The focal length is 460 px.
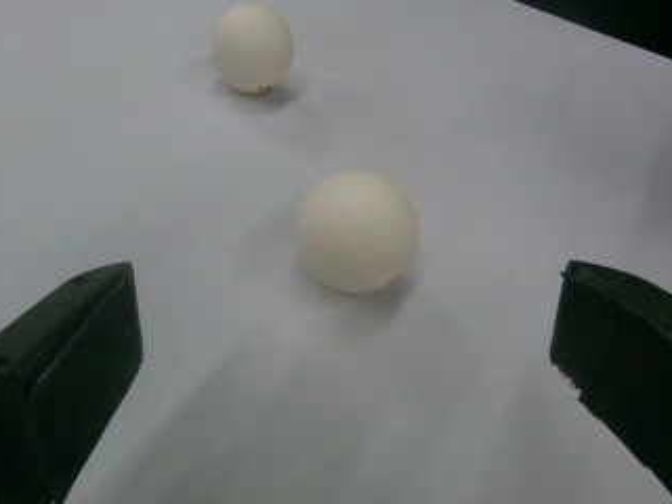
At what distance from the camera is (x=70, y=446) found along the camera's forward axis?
6.3 cm

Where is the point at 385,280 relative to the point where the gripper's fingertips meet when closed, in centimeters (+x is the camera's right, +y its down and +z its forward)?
(1.5, 0.1, 3.3)

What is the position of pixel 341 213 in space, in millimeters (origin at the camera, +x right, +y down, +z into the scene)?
(1, -12, 136)

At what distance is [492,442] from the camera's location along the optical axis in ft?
0.45

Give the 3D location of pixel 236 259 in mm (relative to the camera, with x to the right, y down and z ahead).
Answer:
(-36, 3, 160)

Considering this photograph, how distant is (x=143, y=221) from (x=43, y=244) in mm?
34

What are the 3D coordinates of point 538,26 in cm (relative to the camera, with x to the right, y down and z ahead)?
(16.1, -18.0, 37.6)

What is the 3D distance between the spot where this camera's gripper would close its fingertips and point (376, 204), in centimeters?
3.4

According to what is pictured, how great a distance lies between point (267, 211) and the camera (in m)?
0.18

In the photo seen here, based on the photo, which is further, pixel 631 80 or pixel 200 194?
pixel 631 80

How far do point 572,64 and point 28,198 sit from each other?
35.1 cm

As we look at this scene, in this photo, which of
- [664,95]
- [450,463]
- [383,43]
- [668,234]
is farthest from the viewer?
[664,95]

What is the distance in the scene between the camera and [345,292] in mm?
161

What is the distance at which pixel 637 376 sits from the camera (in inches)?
2.73

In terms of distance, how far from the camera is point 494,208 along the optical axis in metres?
0.21

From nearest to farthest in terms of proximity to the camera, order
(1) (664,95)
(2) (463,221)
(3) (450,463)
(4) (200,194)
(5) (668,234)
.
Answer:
1. (3) (450,463)
2. (4) (200,194)
3. (2) (463,221)
4. (5) (668,234)
5. (1) (664,95)

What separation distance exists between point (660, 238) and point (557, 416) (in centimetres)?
12.2

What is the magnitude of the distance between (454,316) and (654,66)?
32.7cm

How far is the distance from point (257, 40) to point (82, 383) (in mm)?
179

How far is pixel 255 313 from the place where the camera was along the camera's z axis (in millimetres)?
147

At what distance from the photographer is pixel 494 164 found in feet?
0.76

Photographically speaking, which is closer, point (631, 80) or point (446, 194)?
point (446, 194)

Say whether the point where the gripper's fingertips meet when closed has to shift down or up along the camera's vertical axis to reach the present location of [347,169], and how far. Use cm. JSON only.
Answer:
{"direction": "up", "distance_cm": 4.5}

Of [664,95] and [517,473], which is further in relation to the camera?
[664,95]

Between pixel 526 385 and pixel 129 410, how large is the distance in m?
0.12

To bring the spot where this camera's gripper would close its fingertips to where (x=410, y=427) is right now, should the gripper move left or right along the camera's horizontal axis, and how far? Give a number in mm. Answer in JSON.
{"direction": "right", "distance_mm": 21}

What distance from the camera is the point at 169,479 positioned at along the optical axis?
0.11 metres
